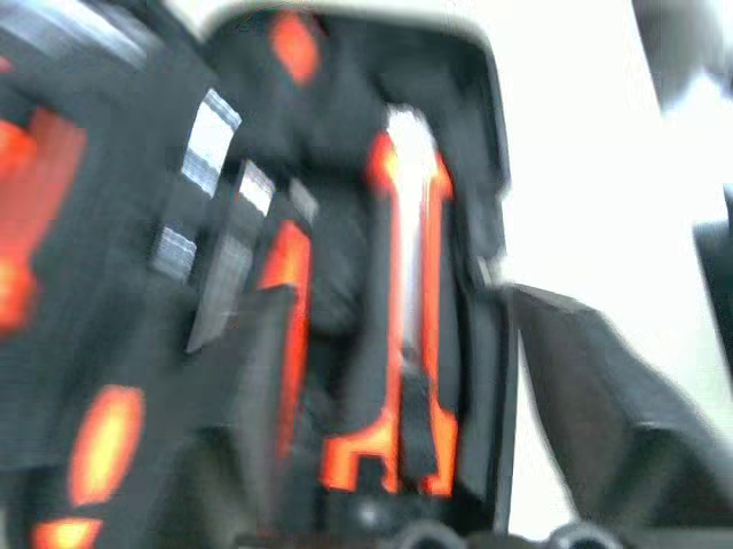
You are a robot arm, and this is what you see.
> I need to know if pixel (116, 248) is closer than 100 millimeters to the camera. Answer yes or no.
no
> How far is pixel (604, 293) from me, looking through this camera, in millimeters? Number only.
184
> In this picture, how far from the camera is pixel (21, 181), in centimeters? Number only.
16.3
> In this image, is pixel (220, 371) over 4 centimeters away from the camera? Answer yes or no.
yes
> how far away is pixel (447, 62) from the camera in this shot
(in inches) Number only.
8.4
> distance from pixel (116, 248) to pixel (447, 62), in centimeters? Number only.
16.6
